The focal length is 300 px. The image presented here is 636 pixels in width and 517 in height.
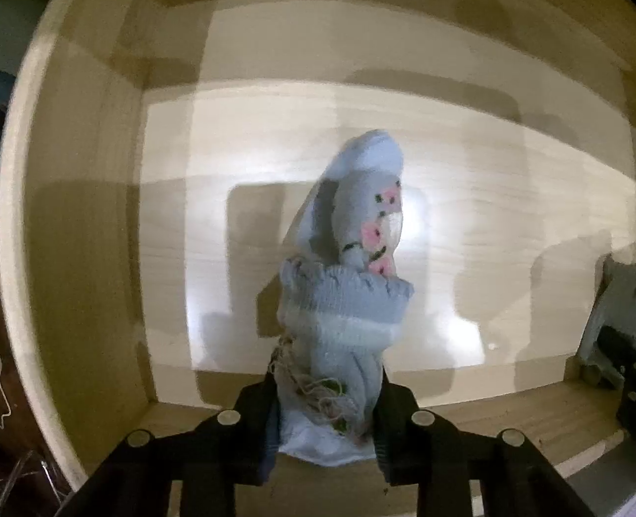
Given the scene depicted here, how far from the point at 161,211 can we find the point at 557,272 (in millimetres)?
191

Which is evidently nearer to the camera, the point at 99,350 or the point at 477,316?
the point at 99,350

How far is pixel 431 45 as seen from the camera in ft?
0.35

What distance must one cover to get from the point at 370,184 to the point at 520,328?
109mm

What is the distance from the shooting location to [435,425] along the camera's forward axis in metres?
0.07

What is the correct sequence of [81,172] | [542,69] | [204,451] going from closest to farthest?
[204,451] < [81,172] < [542,69]

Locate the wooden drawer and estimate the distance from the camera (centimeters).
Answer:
(83,244), 9.2 centimeters

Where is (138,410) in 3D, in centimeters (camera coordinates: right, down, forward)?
(-9.2, 7.5, 12.0)

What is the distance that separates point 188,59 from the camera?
103 mm

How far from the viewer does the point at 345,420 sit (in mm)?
80

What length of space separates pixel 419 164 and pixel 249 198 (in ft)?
0.23

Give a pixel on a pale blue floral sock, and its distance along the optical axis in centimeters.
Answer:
(355, 254), 9.0 centimeters

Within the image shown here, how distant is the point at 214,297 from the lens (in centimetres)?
11.9

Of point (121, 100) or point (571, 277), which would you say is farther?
point (571, 277)

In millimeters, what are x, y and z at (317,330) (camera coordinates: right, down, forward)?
(0, 20, 84)

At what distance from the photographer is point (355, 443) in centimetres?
8.3

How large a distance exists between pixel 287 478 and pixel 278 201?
111 mm

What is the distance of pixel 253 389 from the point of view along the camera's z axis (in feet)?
0.29

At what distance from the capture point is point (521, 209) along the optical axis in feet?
0.39
